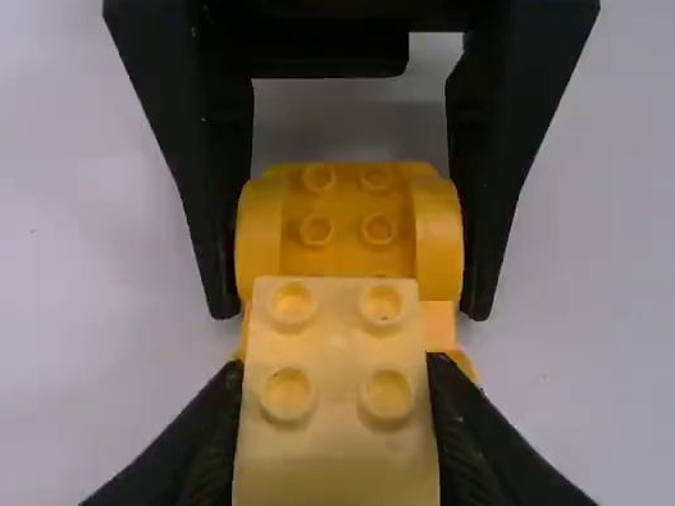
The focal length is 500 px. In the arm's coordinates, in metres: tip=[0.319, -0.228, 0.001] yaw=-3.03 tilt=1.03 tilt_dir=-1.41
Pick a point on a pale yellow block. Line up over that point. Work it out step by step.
Pale yellow block: pixel (336, 383)
Spot straight below the gripper: (337, 384)
Gap right in the image ≈ 0.001 m
Gap up in the image ≈ -0.002 m
Image right, in the arm's axes = (cos(yaw), sin(yaw)) = (cos(-3.03), sin(-3.03)) = (-0.994, -0.111)
Image up, in the arm's axes = (-sin(yaw), cos(yaw)) = (0.111, -0.994)
Move = gap right × image right + gap up × image up = 0.001 × (-0.994, -0.111) + (-0.002) × (0.111, -0.994) = (-0.001, 0.002) m
Goal = tip + move = (0.319, -0.228) + (-0.001, 0.002) = (0.318, -0.226) m
Length of the move = √((-0.001)² + 0.002²) = 0.002 m
Lined up before the move (within 0.02 m)? 0.002 < 0.02, so yes
